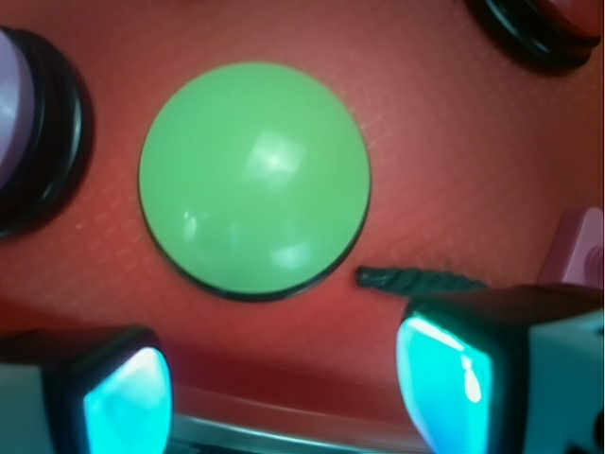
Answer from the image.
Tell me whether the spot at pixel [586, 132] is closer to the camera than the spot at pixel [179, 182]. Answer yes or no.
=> no
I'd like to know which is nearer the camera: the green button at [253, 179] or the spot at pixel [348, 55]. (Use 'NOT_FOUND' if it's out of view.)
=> the green button at [253, 179]
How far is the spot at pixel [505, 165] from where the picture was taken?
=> 134 mm
